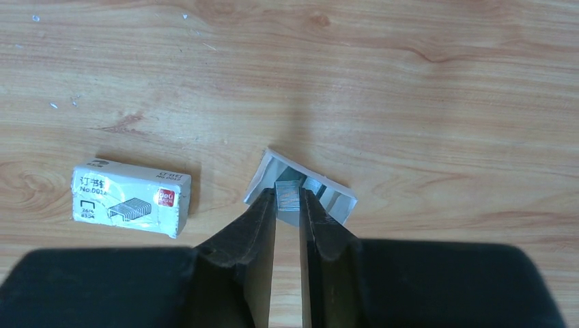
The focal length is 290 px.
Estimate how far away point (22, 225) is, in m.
0.170
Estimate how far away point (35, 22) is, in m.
0.136
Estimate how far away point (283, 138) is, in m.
0.157
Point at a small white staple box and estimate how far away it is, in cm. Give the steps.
Pixel: (127, 196)
Edge pixels: (124, 227), (135, 166)
Span in the image = sqrt((135 - 124)**2 + (227 - 166)**2) = 62 px
Physical span ~ 3.2 cm
Distance = focal length * physical span / span in the image = 290 * 3.2 / 62 = 15.0 cm
